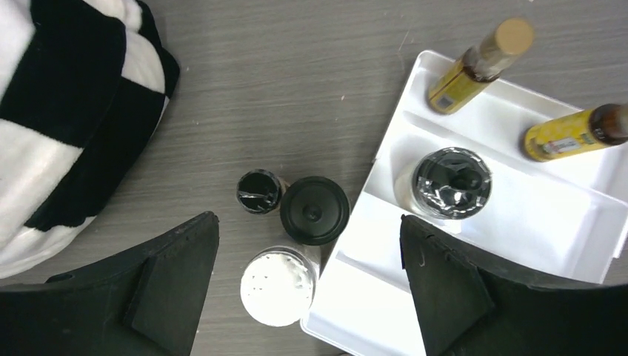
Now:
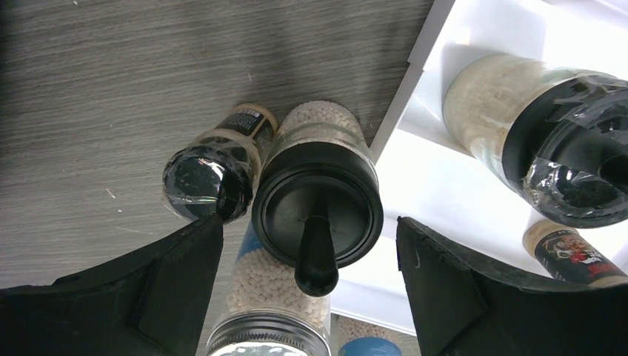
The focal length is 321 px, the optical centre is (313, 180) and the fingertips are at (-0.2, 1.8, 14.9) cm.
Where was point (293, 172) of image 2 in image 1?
[304, 183]
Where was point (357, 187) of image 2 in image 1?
[337, 194]
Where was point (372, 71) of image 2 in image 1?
[351, 167]
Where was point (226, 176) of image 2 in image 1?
[271, 183]
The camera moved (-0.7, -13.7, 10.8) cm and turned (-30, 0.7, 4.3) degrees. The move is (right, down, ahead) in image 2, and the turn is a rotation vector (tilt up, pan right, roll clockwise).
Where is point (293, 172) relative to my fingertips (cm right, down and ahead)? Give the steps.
Match in image 1: (304, 183)
Lens distortion: small
With the camera's turn undone = (304, 183) rotated by (30, -0.7, -4.3) degrees = (292, 0)
Shift in y = 0 - 172 = -172 px
Pixels from centre = 0 - 180 = -180 px
Depth = (focal length * move down - pixels from centre * move ahead) / shift = (321 * (-13.7) - (-180) * 10.8) / (-172) = (-4397.7 - (-1944)) / (-172) = -2453.7 / (-172) = 14.3 cm
Right of the camera = (x - centre x) * depth / focal length = (293 - 313) * 14.3 / 321 = -0.9 cm
Down from the camera = (y - centre y) * depth / focal length = (172 - 180) * 14.3 / 321 = -0.4 cm
From the fingertips = (right, down, depth) - fingertips = (-0.9, -0.4, 14.3) - (-0.2, 1.8, 14.9) = (-0.7, -2.2, -0.6) cm
Between the fingers? no
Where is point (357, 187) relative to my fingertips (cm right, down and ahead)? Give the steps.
Match in image 1: (337, 194)
Lens distortion: small
With the camera's turn undone = (337, 194) rotated by (30, -0.7, -4.3) degrees = (330, 11)
Shift in y = 11 - 187 = -176 px
Pixels from centre = 11 - 180 = -169 px
Depth = (focal length * move down - pixels from centre * move ahead) / shift = (321 * (-13.7) - (-169) * 10.8) / (-176) = (-4397.7 - (-1825.2)) / (-176) = -2572.5 / (-176) = 14.6 cm
Right of the camera = (x - centre x) * depth / focal length = (357 - 313) * 14.6 / 321 = 2.0 cm
Down from the camera = (y - centre y) * depth / focal length = (187 - 180) * 14.6 / 321 = 0.3 cm
From the fingertips = (right, down, depth) - fingertips = (2.0, 0.3, 14.6) - (-0.2, 1.8, 14.9) = (2.2, -1.5, -0.3) cm
Between the fingers? maybe
